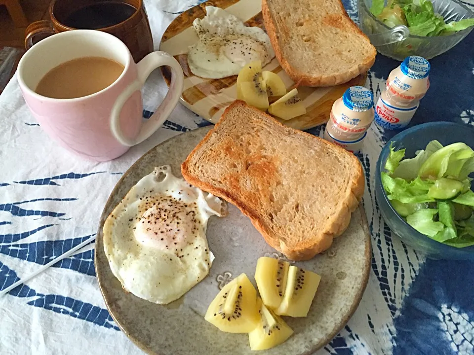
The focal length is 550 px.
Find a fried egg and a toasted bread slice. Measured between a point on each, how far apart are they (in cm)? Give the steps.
Fried egg: at (160, 237), depth ≈ 39.6 cm
Toasted bread slice: at (279, 180), depth ≈ 43.1 cm
Offset across the image ≈ 9.7 cm
Depth offset = 43.1 - 39.6 = 3.5 cm
Distance = √(offset across the image² + depth offset²) = √(9.7² + 3.5²) = 10.3 cm
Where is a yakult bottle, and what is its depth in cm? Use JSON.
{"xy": [403, 93], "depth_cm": 43.8}
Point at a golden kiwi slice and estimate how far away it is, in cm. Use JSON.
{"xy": [234, 307], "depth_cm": 36.4}
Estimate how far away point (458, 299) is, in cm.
39.6
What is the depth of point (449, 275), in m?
0.40
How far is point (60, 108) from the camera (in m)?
0.38
